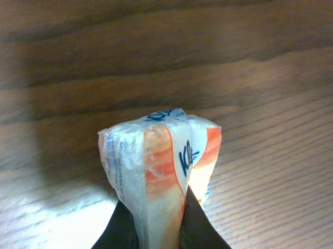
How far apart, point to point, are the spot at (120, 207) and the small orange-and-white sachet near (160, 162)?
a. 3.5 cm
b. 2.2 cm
b
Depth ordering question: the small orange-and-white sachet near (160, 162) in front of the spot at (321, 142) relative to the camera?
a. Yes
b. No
a
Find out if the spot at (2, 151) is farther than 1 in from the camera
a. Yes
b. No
a
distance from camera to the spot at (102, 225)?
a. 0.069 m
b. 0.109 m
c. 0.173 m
b
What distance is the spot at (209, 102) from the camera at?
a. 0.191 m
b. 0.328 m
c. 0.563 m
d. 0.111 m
d
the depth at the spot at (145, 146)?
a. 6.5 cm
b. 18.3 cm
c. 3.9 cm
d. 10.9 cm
a
